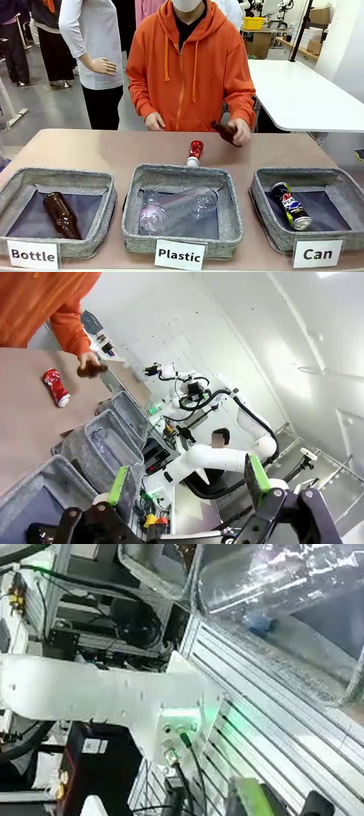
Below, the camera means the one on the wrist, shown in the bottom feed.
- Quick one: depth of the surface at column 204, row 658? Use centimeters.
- 103.6 centimeters.
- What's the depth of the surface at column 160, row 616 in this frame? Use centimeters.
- 250.1 centimeters.
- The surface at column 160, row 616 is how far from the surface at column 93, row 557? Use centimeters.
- 68.3 centimeters.
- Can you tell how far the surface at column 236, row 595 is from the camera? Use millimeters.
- 610 millimeters.
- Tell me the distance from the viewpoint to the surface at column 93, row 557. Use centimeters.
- 287.6 centimeters.
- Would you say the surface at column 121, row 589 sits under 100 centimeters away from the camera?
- No.
